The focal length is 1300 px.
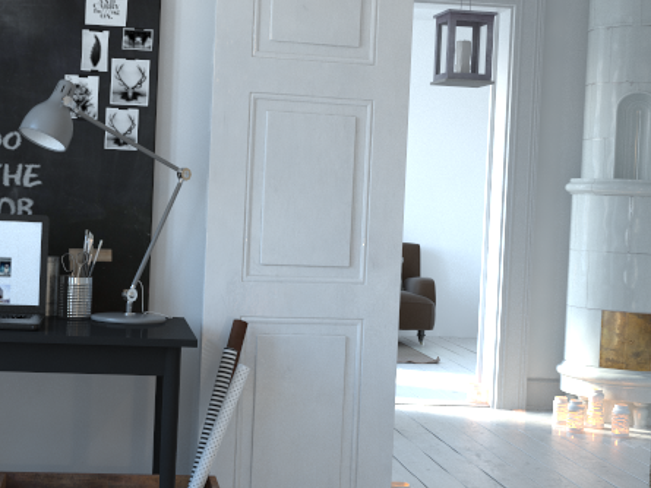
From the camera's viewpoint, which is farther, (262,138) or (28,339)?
(262,138)

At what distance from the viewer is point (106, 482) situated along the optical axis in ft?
12.9

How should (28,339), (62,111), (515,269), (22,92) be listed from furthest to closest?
1. (515,269)
2. (22,92)
3. (62,111)
4. (28,339)

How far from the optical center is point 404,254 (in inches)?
445

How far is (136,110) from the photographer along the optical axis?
4163 millimetres

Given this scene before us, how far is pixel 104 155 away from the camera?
4153mm

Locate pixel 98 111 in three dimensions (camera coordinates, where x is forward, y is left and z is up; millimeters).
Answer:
(4144, 731, 427)

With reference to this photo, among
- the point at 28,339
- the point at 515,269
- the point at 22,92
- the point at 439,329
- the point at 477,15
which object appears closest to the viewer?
the point at 28,339

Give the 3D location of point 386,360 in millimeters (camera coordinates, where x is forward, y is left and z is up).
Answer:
(4306, -201, -384)

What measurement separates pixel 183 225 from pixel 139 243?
0.17 m

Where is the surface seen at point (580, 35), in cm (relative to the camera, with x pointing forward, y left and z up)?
(762, -147, 121)

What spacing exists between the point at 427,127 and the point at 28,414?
7.77 metres

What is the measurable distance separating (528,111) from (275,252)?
146 inches

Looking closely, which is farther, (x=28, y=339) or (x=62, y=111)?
(x=62, y=111)

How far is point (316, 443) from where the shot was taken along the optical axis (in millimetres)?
4243

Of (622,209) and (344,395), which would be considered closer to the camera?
(344,395)

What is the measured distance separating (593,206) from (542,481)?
6.86 feet

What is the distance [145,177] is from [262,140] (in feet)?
1.31

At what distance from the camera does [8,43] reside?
4090mm

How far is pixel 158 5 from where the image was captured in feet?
13.7

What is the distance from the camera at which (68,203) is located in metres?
4.14

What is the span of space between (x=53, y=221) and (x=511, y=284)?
3.94 m

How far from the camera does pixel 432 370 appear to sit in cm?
923
